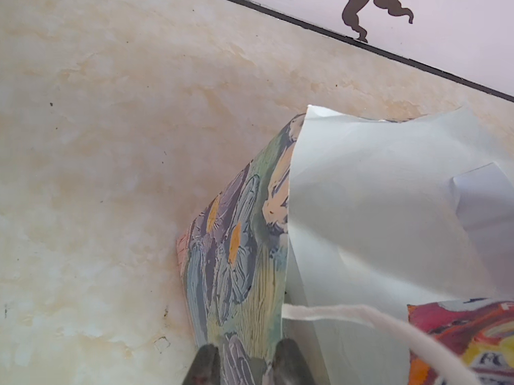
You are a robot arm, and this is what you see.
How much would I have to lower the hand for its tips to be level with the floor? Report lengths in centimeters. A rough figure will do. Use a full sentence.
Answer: The tool tip's height over the floor is 28 cm.
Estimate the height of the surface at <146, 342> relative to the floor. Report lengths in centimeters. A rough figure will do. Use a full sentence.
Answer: Relative to the floor, the height of the surface at <146, 342> is 0 cm.
